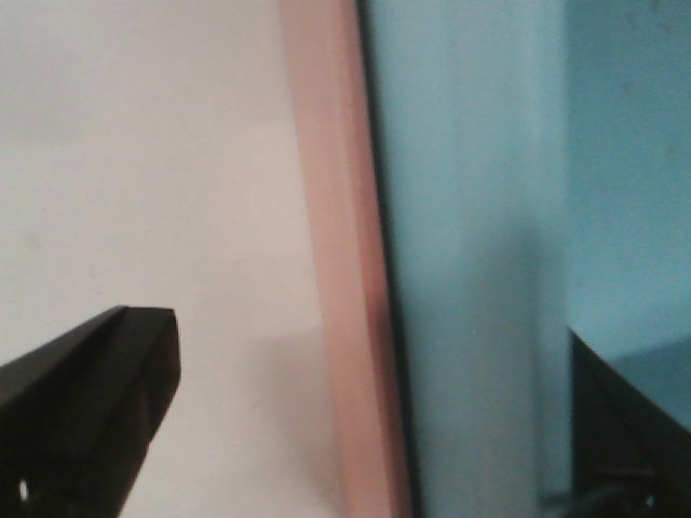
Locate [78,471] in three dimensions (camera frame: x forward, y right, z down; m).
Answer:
(0.074, -0.035, 0.032)

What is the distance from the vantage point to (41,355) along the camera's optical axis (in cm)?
9.0

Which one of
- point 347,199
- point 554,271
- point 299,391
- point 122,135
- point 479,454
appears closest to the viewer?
point 554,271

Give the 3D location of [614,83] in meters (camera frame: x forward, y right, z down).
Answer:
(0.204, 0.107, -0.057)

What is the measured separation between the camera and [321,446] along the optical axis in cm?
22.4

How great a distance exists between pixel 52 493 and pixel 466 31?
8.9cm

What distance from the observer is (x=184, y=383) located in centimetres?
20.4

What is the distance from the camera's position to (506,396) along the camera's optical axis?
0.284 ft

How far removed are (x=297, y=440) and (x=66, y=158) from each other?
0.141 metres

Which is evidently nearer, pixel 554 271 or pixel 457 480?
pixel 554 271

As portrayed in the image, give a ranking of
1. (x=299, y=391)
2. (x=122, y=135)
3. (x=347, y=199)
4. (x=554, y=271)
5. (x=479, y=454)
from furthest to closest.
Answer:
(x=299, y=391), (x=122, y=135), (x=347, y=199), (x=479, y=454), (x=554, y=271)

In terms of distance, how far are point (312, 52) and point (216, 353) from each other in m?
0.120

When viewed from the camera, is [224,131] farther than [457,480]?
Yes

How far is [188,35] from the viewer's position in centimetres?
18.9

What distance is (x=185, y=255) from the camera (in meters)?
0.201

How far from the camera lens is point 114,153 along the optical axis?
0.189 m

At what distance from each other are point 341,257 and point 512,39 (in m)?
0.094

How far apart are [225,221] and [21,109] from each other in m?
0.077

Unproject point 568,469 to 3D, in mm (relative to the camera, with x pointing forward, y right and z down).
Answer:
(77, 33, 34)

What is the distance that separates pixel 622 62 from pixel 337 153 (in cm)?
13.3

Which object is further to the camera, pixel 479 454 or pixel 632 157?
pixel 632 157

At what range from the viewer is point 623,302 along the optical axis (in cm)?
22.6

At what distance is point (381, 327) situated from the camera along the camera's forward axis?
0.133 metres
